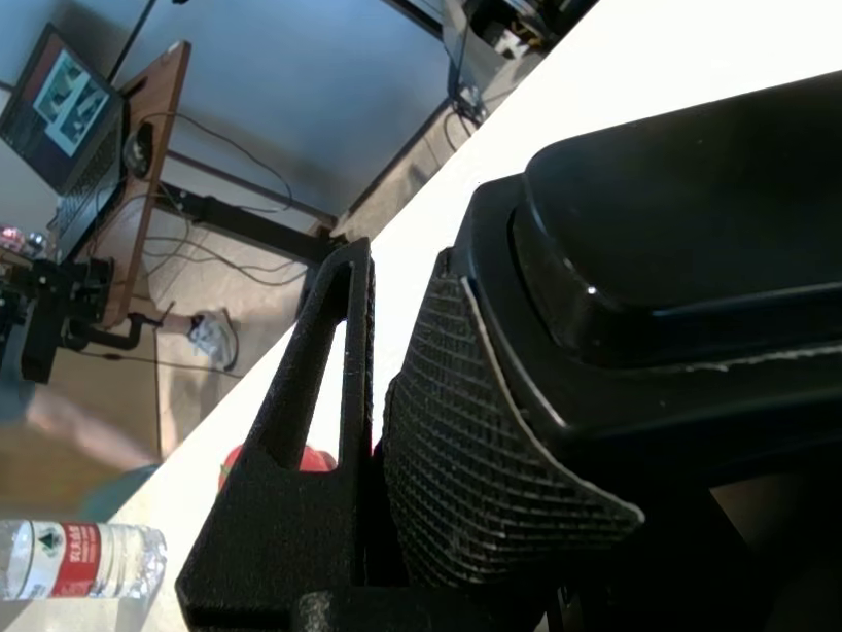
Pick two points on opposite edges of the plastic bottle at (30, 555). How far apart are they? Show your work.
Real size ≈ 6.3 cm
Edge pixels: (30, 521), (30, 598)
Apparent size = 598 − 521 = 77 px
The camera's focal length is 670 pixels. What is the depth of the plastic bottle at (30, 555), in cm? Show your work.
Depth = focal length × real size / apparent size = 670 × 6.3 / 77 = 54.8 cm
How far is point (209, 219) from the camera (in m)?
1.461
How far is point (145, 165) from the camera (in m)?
1.127
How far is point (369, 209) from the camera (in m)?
1.965
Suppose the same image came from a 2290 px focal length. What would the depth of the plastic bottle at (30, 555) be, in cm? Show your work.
Depth = focal length × real size / apparent size = 2290 × 6.3 / 77 = 187.4 cm
